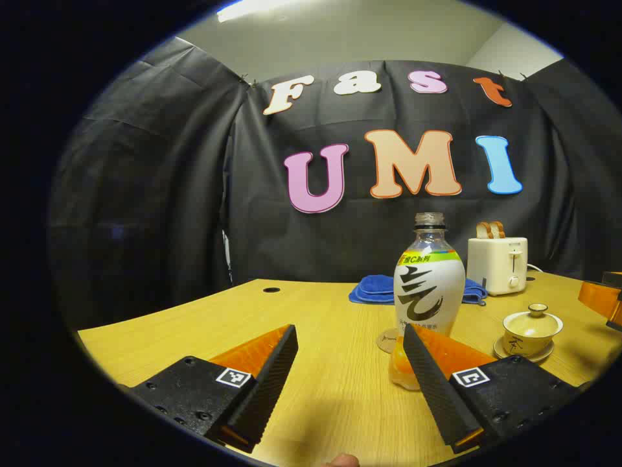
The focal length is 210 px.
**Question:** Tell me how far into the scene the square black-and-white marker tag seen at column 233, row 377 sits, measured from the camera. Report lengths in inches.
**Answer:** Somewhere near 2.6 in.

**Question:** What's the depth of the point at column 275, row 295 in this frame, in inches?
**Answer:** Close to 21.8 in.

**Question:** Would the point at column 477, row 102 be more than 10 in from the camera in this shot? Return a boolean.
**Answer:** true

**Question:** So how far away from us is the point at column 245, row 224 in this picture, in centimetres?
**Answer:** It's roughly 79.8 cm from the lens.

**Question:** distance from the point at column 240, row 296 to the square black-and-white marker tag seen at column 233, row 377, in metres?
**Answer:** Straight line: 0.519 m.

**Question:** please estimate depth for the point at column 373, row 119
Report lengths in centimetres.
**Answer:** That's 70.1 cm.

